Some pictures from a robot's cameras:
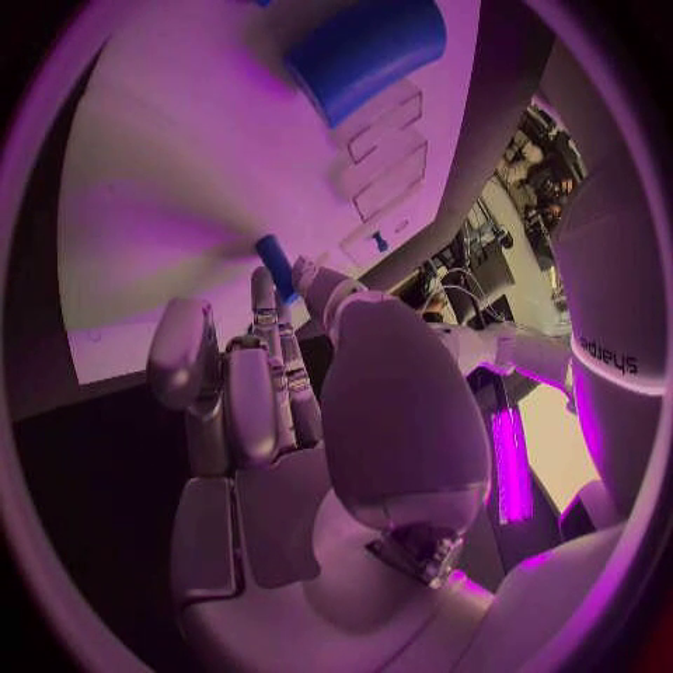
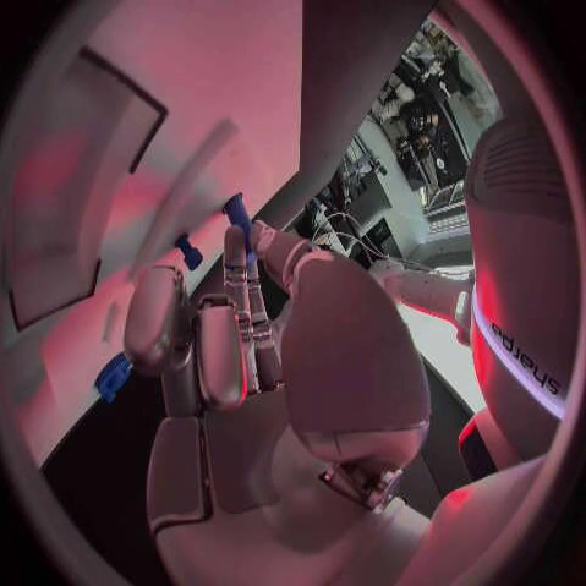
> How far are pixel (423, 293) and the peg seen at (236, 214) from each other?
About 1.6ft.
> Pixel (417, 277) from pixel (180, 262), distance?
The distance is about 1.7ft.
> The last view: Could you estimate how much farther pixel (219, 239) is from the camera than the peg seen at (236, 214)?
Approximately 0.2ft.
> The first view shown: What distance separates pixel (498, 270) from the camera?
Its depth is about 3.9ft.
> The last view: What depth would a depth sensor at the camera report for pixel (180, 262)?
0.4ft or so.
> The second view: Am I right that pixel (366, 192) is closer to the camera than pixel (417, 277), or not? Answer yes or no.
No
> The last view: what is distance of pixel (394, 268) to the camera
1.5ft.
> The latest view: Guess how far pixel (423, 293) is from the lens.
It's about 1.2ft away.
